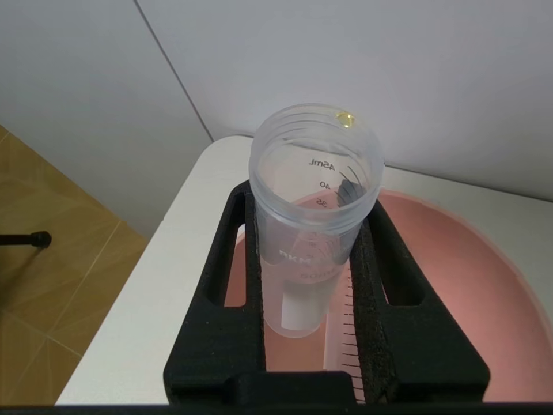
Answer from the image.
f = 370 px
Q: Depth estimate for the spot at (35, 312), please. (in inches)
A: ~46.9 inches.
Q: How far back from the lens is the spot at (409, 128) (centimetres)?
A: ~23.2 centimetres.
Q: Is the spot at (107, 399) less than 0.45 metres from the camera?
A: Yes.
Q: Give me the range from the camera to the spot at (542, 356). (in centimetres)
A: ~14.2 centimetres.
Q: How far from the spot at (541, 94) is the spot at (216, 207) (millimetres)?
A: ~215 millimetres.
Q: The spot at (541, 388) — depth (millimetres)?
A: ~141 millimetres.
